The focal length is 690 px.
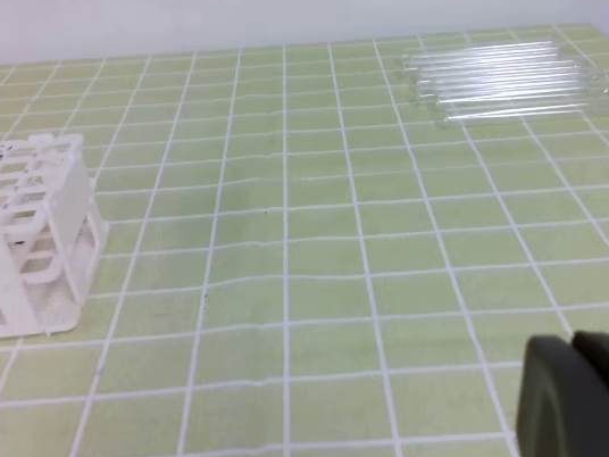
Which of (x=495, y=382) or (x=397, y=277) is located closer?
(x=495, y=382)

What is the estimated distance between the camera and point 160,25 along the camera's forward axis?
0.739 meters

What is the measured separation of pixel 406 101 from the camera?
1.949 feet

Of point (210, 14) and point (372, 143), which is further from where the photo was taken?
point (210, 14)

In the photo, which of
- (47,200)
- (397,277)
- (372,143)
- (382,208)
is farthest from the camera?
(372,143)

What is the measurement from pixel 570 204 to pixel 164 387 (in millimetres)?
277

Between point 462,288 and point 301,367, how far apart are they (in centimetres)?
10.5

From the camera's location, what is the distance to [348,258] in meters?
0.408

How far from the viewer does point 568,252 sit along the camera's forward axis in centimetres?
40.0

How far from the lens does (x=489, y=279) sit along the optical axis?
1.259ft

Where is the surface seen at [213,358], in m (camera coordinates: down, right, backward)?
(0.065, -0.046, -0.344)

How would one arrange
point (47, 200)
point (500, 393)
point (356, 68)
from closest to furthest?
point (500, 393) < point (47, 200) < point (356, 68)

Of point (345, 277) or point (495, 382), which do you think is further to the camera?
point (345, 277)

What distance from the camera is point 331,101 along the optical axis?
60.5 centimetres

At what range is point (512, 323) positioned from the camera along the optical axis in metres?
0.352

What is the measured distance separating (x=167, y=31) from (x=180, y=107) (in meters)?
0.165

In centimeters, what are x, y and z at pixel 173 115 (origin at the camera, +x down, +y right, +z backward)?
(-9.8, -11.4, -60.3)

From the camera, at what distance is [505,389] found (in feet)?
1.033

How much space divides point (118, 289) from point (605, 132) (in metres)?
0.370

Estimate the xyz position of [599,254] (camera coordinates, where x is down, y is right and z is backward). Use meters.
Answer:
(0.015, 0.168, -0.397)

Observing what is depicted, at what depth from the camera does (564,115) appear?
55.0 cm

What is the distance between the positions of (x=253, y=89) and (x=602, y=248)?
35.5 cm

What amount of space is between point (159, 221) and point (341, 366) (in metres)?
0.182
